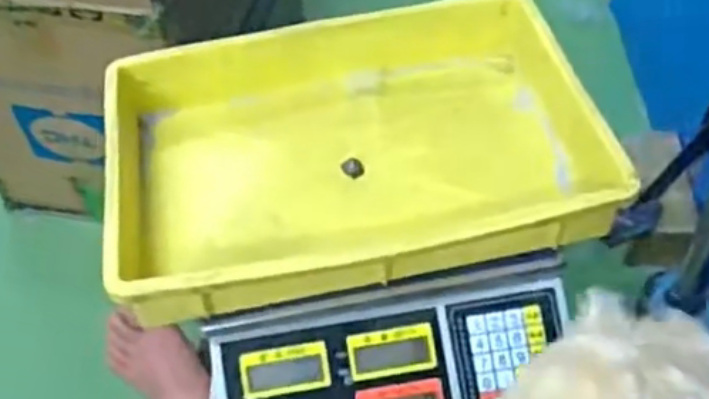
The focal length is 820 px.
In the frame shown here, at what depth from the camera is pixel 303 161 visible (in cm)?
64.3

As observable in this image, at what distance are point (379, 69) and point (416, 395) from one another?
0.288 metres

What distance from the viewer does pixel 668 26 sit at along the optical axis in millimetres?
1291

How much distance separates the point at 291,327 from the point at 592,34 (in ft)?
3.800

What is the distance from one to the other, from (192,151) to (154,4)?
337 mm

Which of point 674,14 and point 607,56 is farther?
point 607,56

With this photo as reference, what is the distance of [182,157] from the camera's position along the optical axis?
656 mm

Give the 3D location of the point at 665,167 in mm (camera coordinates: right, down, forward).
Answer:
(423, -44, 1111)

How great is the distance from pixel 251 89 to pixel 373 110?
0.362 feet

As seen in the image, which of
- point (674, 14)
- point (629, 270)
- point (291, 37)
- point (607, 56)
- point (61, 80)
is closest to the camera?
point (291, 37)

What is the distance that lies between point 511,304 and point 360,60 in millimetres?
256

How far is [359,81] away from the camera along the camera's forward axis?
72.1 cm

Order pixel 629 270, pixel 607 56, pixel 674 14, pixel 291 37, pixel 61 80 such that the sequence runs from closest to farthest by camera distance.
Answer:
pixel 291 37
pixel 61 80
pixel 629 270
pixel 674 14
pixel 607 56

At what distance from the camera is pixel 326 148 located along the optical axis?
2.136 feet

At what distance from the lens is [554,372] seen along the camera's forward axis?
0.329 metres

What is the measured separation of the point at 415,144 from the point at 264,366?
0.209 metres

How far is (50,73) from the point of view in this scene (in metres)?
1.026

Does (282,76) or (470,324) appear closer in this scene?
(470,324)

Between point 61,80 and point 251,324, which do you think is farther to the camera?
point 61,80

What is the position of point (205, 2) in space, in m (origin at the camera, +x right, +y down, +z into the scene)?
(-0.195, -0.258, 1.055)

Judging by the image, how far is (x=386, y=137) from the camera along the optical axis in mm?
659

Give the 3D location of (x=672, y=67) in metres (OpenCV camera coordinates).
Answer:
(0.505, -0.209, 1.287)

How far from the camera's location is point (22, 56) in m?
1.033
